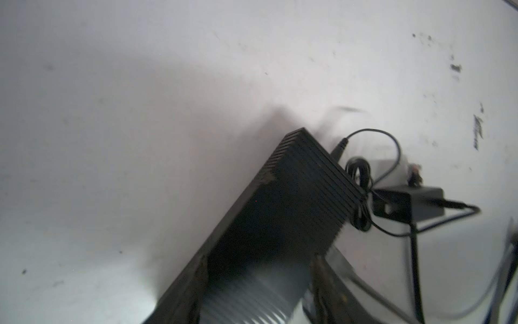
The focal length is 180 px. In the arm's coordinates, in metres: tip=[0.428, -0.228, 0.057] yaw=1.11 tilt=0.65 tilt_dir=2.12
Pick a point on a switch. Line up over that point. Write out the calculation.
Switch: pixel (294, 190)
Where the gripper would land: (248, 253)
Offset right in the picture ≈ 0.032 m
Offset up in the picture ≈ 0.033 m
Picture right, in the arm's axes = (cos(yaw), sin(yaw)) = (cos(1.11), sin(1.11)) = (0.445, 0.896)
Picture up, in the arm's axes = (-sin(yaw), cos(yaw)) = (-0.896, 0.445)
Move = offset right × picture right + offset up × picture up = 0.032 × (0.445, 0.896) + 0.033 × (-0.896, 0.445) = (-0.015, 0.043) m
New position = tip + move = (0.428, -0.228) + (-0.015, 0.043) = (0.413, -0.185) m
Distance to move = √((-0.015)² + 0.043²) = 0.046 m
Already lined up (within 0.02 m)? 0.046 ≥ 0.02, so no
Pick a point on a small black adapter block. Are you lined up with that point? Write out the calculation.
Small black adapter block: pixel (406, 202)
Where the gripper would land: (248, 253)
Offset right in the picture ≈ 0.136 m
Offset up in the picture ≈ 0.020 m
Picture right, in the arm's axes = (cos(yaw), sin(yaw)) = (cos(1.11), sin(1.11)) = (0.445, 0.896)
Picture up, in the arm's axes = (-sin(yaw), cos(yaw)) = (-0.896, 0.445)
Move = offset right × picture right + offset up × picture up = 0.136 × (0.445, 0.896) + 0.020 × (-0.896, 0.445) = (0.043, 0.131) m
New position = tip + move = (0.428, -0.228) + (0.043, 0.131) = (0.471, -0.097) m
Distance to move = √(0.043² + 0.131²) = 0.138 m
Lined up (within 0.02 m)? 0.138 ≥ 0.02, so no
